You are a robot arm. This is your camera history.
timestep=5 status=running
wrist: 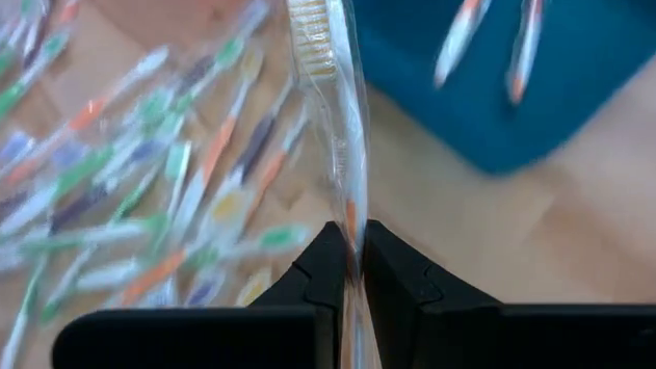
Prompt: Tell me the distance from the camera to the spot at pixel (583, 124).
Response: 226 millimetres.

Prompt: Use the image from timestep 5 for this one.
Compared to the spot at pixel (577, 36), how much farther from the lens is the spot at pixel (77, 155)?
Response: 45 millimetres.

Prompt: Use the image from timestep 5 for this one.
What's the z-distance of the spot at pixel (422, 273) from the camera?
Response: 70 millimetres.

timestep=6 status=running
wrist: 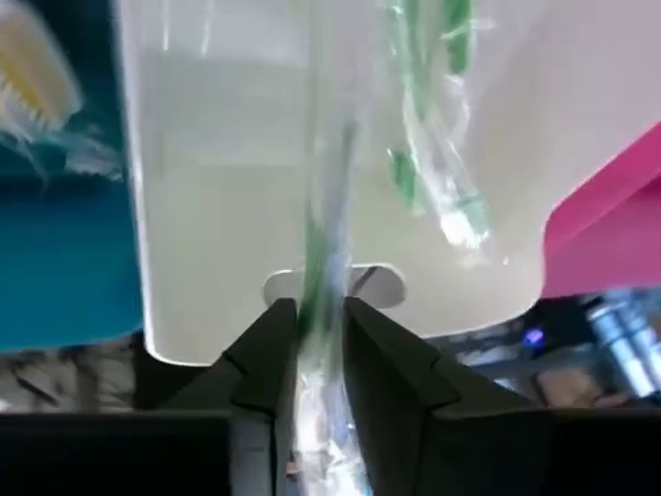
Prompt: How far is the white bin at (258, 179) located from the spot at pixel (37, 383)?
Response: 3003 millimetres.

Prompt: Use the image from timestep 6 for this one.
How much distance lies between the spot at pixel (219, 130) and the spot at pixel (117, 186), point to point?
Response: 44 millimetres.

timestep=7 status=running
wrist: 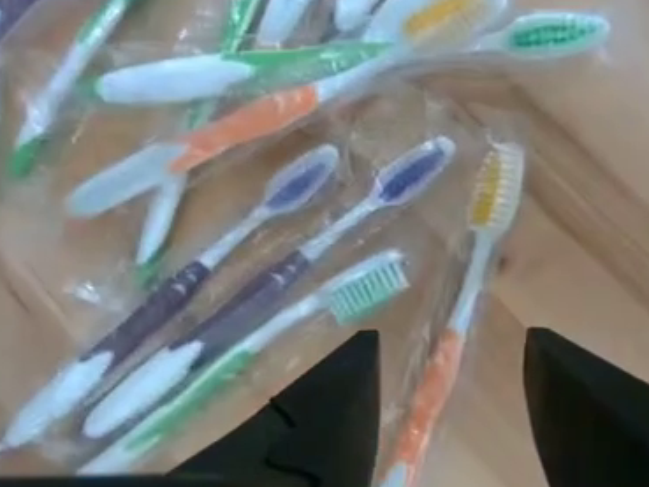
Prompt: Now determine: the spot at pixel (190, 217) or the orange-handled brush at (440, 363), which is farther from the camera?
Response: The spot at pixel (190, 217).

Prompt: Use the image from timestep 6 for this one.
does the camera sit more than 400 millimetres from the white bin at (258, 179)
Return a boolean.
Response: False

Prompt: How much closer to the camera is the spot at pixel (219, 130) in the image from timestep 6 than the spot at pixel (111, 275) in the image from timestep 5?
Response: 85 millimetres.

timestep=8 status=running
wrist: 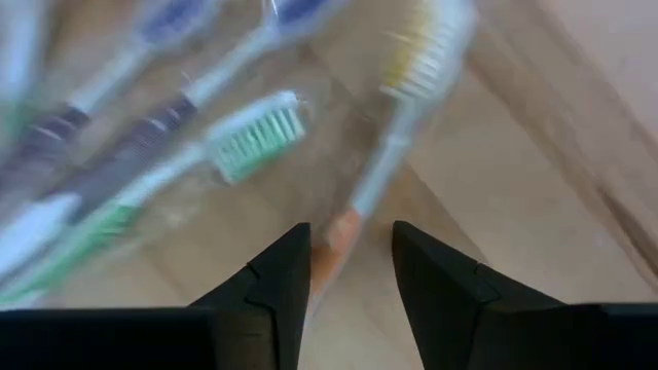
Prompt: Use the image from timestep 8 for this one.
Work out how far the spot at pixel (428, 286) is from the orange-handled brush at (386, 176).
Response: 37 millimetres.

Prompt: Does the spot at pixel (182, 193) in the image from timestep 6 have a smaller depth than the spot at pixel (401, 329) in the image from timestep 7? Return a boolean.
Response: True

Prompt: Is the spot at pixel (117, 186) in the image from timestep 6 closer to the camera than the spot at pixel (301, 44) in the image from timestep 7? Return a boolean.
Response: True

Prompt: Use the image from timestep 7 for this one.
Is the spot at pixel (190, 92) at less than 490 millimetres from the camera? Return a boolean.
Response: True

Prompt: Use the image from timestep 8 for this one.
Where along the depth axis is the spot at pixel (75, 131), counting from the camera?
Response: 112 millimetres.

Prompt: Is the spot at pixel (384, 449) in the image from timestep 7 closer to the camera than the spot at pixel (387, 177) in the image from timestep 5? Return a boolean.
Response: True

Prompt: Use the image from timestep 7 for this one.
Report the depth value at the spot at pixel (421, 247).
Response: 199 millimetres.

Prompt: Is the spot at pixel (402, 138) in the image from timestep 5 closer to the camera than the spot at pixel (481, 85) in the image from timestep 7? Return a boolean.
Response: False

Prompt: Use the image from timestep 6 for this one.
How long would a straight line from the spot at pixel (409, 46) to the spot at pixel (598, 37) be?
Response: 53 millimetres.

